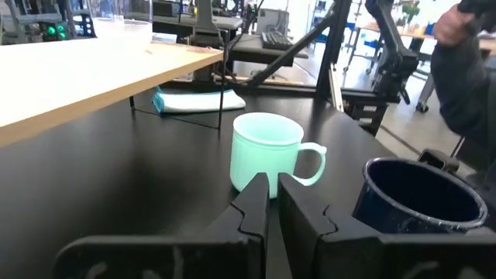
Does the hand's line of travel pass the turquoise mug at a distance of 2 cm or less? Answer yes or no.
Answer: no
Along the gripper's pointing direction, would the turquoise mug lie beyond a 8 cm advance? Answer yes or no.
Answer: yes
